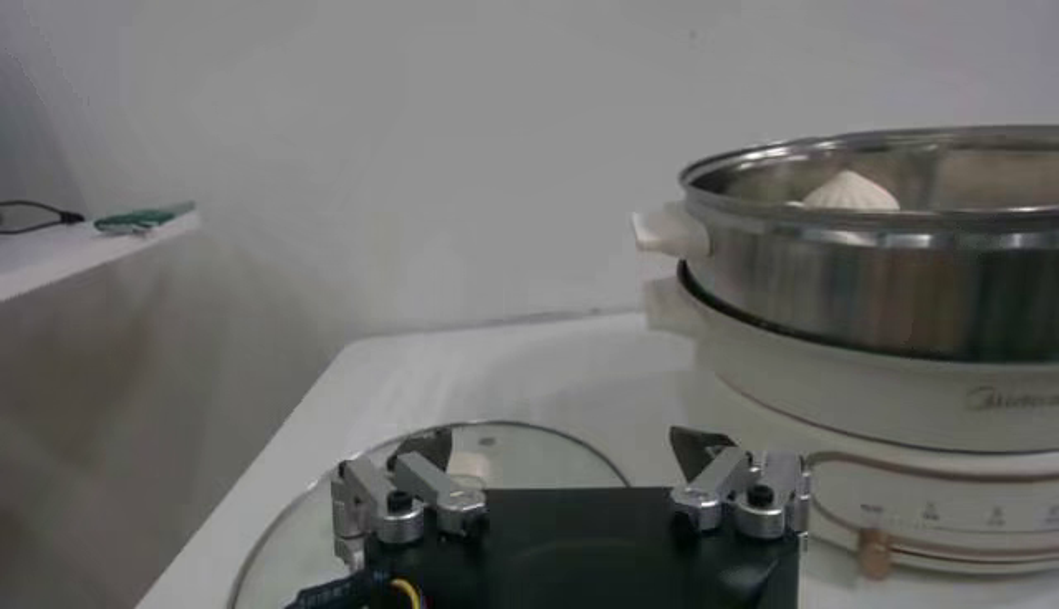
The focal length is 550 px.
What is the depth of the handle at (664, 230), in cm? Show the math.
Actual size ≈ 4.9 cm
Edges: (632, 230), (705, 230)
Size in pixels = 705 - 632 = 73 px
Depth = focal length * actual size / size in pixels = 550 * 4.9 / 73 = 36.9 cm
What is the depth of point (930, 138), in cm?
44.0
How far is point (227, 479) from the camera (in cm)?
86.2
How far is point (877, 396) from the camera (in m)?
0.275
